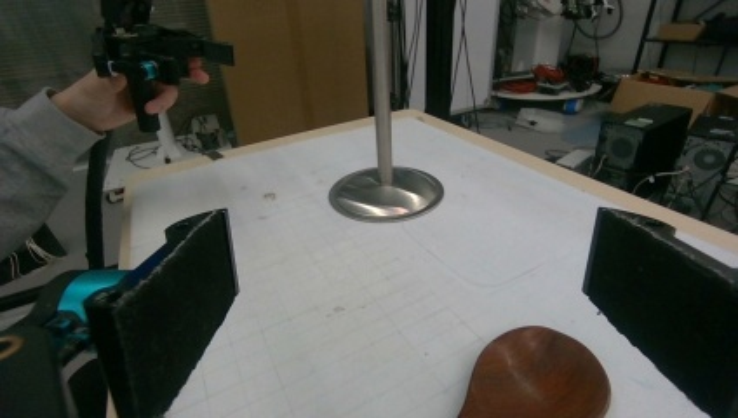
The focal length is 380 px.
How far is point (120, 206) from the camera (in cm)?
186.9
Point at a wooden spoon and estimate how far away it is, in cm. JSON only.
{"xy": [538, 377], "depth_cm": 23.8}
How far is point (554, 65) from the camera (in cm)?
277.7
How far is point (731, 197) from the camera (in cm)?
154.0
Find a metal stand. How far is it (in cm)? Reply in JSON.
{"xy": [389, 194], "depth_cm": 47.7}
